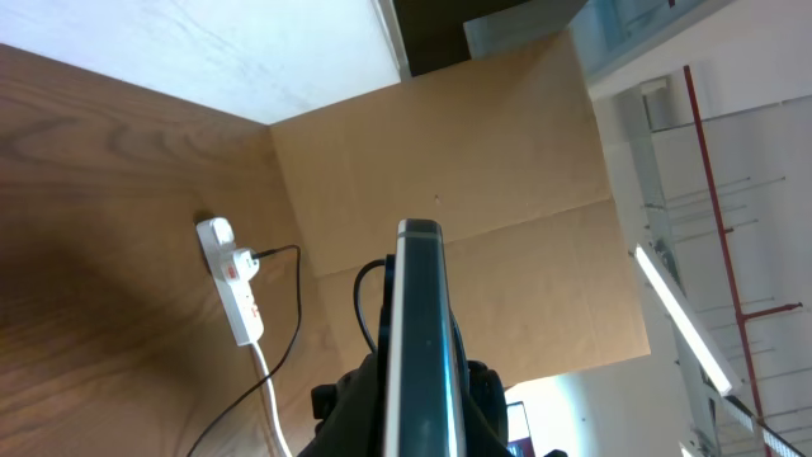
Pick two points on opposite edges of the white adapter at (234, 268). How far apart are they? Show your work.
Physical span ≈ 20.2 cm
Endpoints: (217, 219), (259, 335)
Span in pixels = √((259 − 217)² + (335 − 219)²) = 123 px
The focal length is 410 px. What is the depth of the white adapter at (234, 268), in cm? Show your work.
Depth = focal length × physical span / span in pixels = 410 × 20.2 / 123 = 67.3 cm
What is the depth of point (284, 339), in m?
0.81
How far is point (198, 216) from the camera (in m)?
0.65
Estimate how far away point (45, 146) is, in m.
0.42
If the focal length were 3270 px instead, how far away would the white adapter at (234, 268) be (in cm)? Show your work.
Depth = focal length × physical span / span in pixels = 3270 × 20.2 / 123 = 537.0 cm
